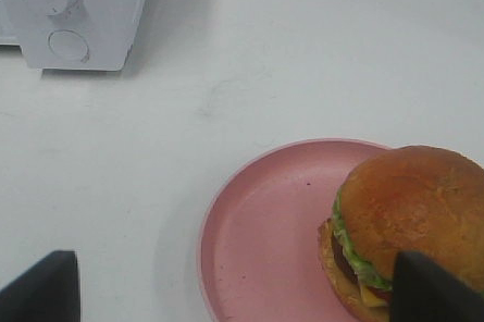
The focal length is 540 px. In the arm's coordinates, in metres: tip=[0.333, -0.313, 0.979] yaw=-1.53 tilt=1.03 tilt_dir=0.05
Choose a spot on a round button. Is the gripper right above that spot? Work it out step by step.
Round button: at (69, 45)
Spot straight below the gripper: below the picture
Gap right in the picture ~ -0.149 m
Gap up in the picture ~ 0.336 m
Picture right, in the arm's axes = (cos(yaw), sin(yaw)) = (cos(-1.53), sin(-1.53)) = (0.041, -0.999)
Picture up, in the arm's axes = (-sin(yaw), cos(yaw)) = (0.999, 0.041)
Move = gap right * picture right + gap up * picture up = -0.149 * (0.041, -0.999) + 0.336 * (0.999, 0.041) = (0.330, 0.163) m
New position = tip + move = (0.333, -0.313) + (0.330, 0.163) = (0.663, -0.150) m
Distance to move = sqrt(0.330**2 + 0.163**2) = 0.368 m
Lined up (within 0.02 m)? 0.368 >= 0.02, so no
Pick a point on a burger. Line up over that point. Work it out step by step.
Burger: at (424, 199)
Spot straight below the gripper: below the picture
Gap right in the picture ~ 0.110 m
Gap up in the picture ~ 0.118 m
Picture right, in the arm's axes = (cos(yaw), sin(yaw)) = (cos(-1.53), sin(-1.53)) = (0.041, -0.999)
Picture up, in the arm's axes = (-sin(yaw), cos(yaw)) = (0.999, 0.041)
Move = gap right * picture right + gap up * picture up = 0.110 * (0.041, -0.999) + 0.118 * (0.999, 0.041) = (0.122, -0.105) m
New position = tip + move = (0.333, -0.313) + (0.122, -0.105) = (0.455, -0.418) m
Distance to move = sqrt(0.122**2 + (-0.105)**2) = 0.161 m
Lined up before the move (within 0.02 m)? 0.161 >= 0.02, so no
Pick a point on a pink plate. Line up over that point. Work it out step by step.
Pink plate: at (276, 311)
Spot straight below the gripper: below the picture
Gap right in the picture ~ 0.031 m
Gap up in the picture ~ 0.091 m
Picture right, in the arm's axes = (cos(yaw), sin(yaw)) = (cos(-1.53), sin(-1.53)) = (0.041, -0.999)
Picture up, in the arm's axes = (-sin(yaw), cos(yaw)) = (0.999, 0.041)
Move = gap right * picture right + gap up * picture up = 0.031 * (0.041, -0.999) + 0.091 * (0.999, 0.041) = (0.092, -0.027) m
New position = tip + move = (0.333, -0.313) + (0.092, -0.027) = (0.425, -0.340) m
Distance to move = sqrt(0.092**2 + (-0.027)**2) = 0.096 m
Lined up before the move (within 0.02 m)? 0.096 >= 0.02, so no
